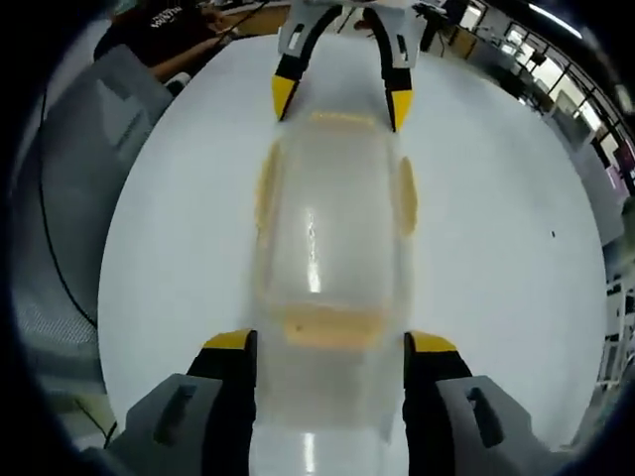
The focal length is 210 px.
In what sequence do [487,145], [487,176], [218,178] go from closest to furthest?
[218,178] < [487,176] < [487,145]

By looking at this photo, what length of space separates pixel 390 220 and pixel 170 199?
0.638 ft

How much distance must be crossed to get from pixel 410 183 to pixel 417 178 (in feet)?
0.036

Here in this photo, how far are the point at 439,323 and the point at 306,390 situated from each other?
107 mm

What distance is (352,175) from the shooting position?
16.8 cm

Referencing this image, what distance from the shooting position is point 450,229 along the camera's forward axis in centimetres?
15.8

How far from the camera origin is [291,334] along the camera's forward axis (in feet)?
0.415

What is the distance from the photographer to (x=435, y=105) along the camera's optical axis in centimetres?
22.2

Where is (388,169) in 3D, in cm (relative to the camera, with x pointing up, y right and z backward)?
(6.4, 5.6, -17.3)

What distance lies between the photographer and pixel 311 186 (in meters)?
0.161

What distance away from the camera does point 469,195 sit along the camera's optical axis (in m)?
0.172

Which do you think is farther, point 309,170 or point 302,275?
point 309,170

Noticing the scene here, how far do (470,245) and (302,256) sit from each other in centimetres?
14.6

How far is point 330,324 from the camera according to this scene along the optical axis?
0.130 meters

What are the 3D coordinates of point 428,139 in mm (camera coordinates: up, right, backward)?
(113, 114, -193)

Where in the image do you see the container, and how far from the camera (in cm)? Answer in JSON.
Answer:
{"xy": [332, 218], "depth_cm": 15.4}

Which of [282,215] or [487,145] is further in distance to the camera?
[487,145]

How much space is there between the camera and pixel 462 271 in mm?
147

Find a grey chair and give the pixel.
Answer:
(94, 129)

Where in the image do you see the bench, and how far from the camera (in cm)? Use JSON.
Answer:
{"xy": [496, 228], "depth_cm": 16.3}
